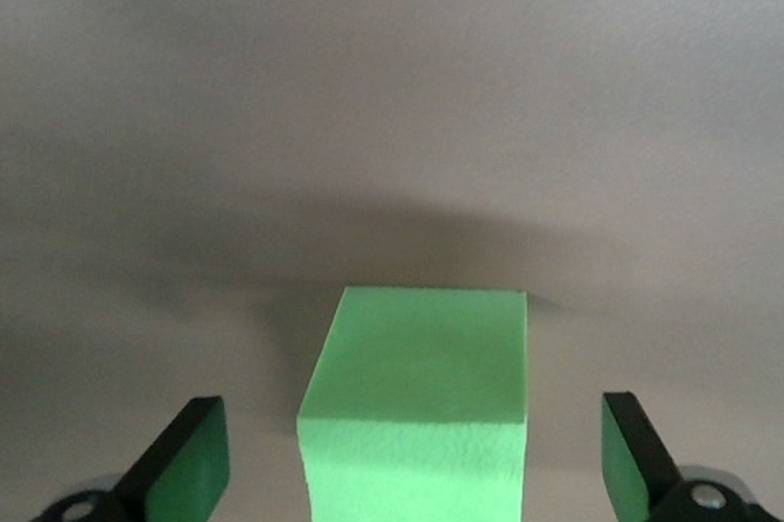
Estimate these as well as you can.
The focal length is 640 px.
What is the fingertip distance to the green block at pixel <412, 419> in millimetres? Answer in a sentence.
The green block at pixel <412, 419> lies roughly 13 millimeters from the fingertips.

